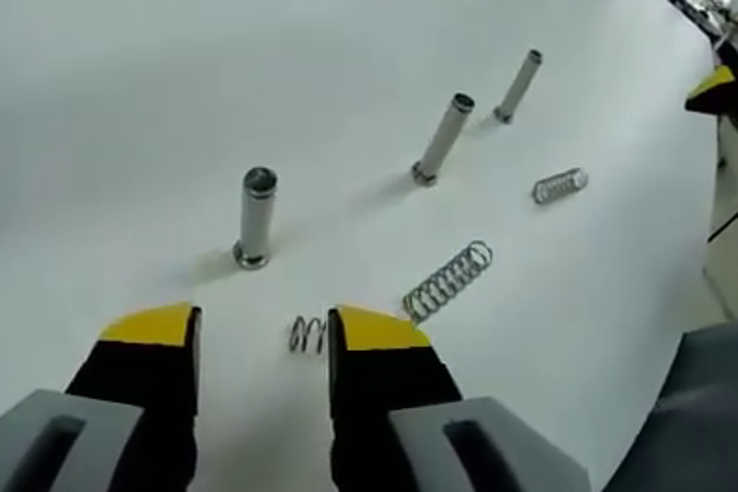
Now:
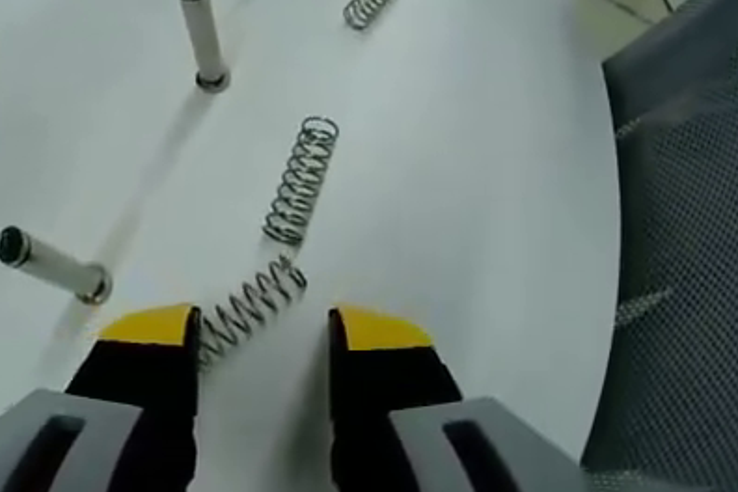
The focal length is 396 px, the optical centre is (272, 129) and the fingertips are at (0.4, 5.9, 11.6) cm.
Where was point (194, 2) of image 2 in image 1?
[458, 112]
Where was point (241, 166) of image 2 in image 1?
[407, 249]
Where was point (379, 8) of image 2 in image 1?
[558, 196]
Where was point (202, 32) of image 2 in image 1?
[445, 136]
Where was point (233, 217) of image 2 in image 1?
[387, 276]
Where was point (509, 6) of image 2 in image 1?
[645, 246]
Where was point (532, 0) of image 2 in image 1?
[663, 251]
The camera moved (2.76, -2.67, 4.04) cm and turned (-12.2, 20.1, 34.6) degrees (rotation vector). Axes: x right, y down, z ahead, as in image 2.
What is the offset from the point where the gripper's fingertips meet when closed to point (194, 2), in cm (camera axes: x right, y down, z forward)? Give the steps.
In image 1: (458, 112)
Lens distortion: too large to triangulate
Estimated depth ~ 14.3 cm
Right of the camera ~ -2.9 cm
Down from the camera ~ -4.8 cm
Offset = (right, down, depth) - fingertips = (-2.9, -4.8, 14.3) - (0.4, 5.9, 11.6) = (-3.3, -10.7, 2.7) cm
Between the fingers? no
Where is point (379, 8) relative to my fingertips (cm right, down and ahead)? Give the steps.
In image 1: (558, 196)
Lens distortion: too large to triangulate
Estimated depth ~ 21.4 cm
Right of the camera ~ 6.2 cm
Down from the camera ~ -6.9 cm
Offset = (right, down, depth) - fingertips = (6.2, -6.9, 21.4) - (0.4, 5.9, 11.6) = (5.8, -12.8, 9.8) cm
Between the fingers? no
